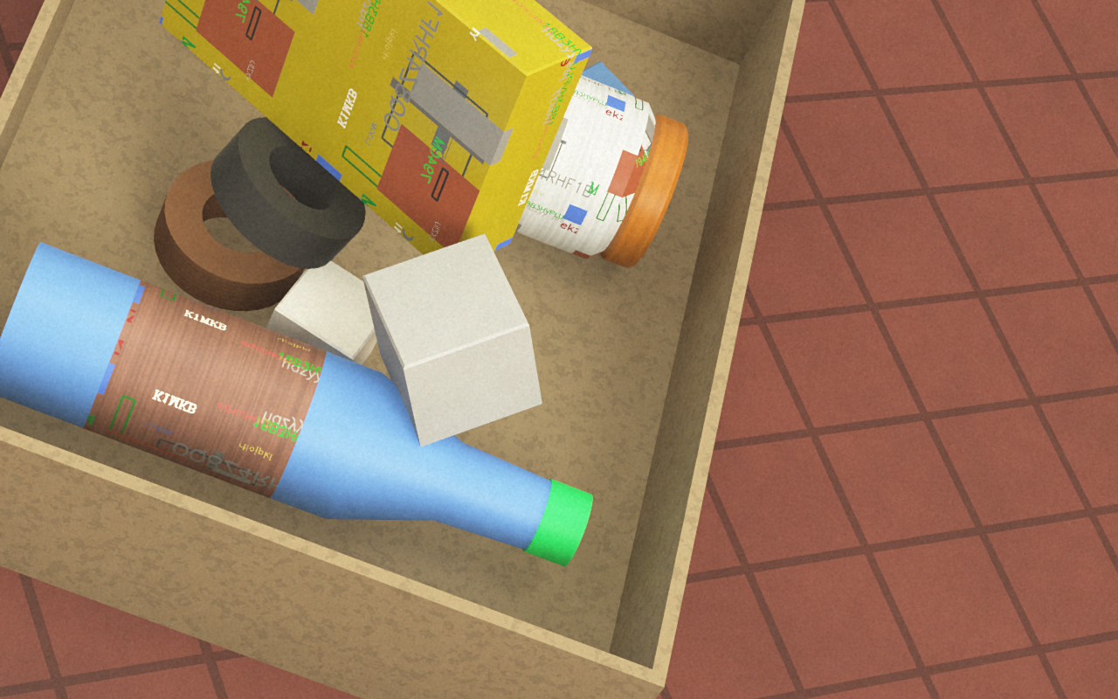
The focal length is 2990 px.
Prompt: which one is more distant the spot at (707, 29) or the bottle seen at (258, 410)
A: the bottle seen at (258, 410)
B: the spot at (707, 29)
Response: B

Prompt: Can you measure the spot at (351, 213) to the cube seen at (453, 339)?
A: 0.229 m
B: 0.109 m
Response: B

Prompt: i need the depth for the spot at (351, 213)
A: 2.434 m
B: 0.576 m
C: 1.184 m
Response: C

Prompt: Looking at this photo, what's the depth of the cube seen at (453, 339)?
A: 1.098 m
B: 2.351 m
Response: A

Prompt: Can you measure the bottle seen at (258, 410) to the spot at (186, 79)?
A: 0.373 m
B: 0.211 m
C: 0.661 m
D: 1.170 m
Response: B

